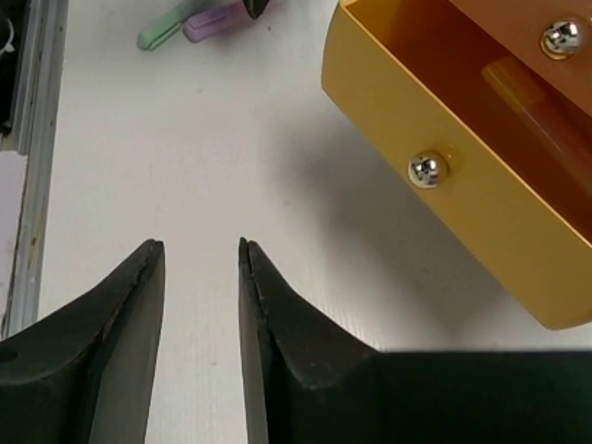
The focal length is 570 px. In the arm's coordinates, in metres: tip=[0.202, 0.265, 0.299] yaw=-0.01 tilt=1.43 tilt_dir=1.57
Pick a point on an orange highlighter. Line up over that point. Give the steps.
Orange highlighter: pixel (505, 74)
Going straight down, the gripper lands at: (218, 426)
Offset right in the image ≈ 0.198 m
Offset up in the image ≈ 0.211 m
Image right, in the arm's axes = (cos(yaw), sin(yaw)) = (cos(-0.01), sin(-0.01)) = (1.000, -0.010)
Image up, in the arm's axes = (-sin(yaw), cos(yaw)) = (0.010, 1.000)
Move = offset right * image right + offset up * image up = 0.198 * (1.000, -0.010) + 0.211 * (0.010, 1.000) = (0.200, 0.209) m
Goal = tip + move = (0.202, 0.265) + (0.200, 0.209) = (0.402, 0.474) m
Length of the move = sqrt(0.200^2 + 0.209^2) = 0.289 m
Lined up before the move (within 0.02 m)? 0.289 >= 0.02, so no
